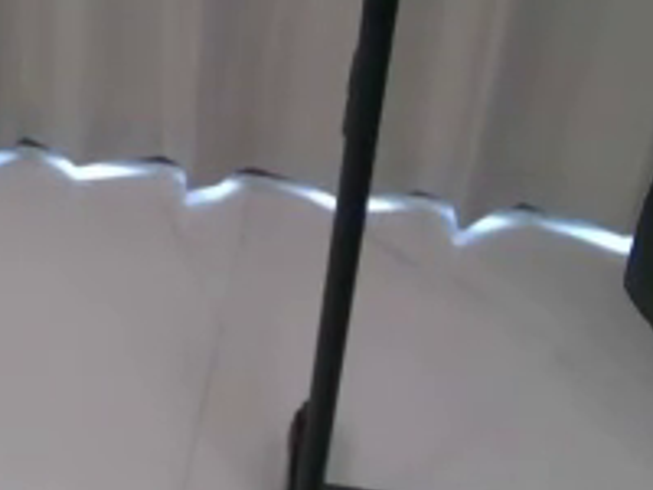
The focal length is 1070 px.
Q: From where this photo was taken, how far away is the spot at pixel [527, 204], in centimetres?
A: I'd say 156.0 centimetres.
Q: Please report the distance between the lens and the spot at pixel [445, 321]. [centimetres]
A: The camera is 138.7 centimetres from the spot at pixel [445, 321].
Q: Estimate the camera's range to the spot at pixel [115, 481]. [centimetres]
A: 106.5 centimetres from the camera.
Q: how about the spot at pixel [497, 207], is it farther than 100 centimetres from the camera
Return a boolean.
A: True
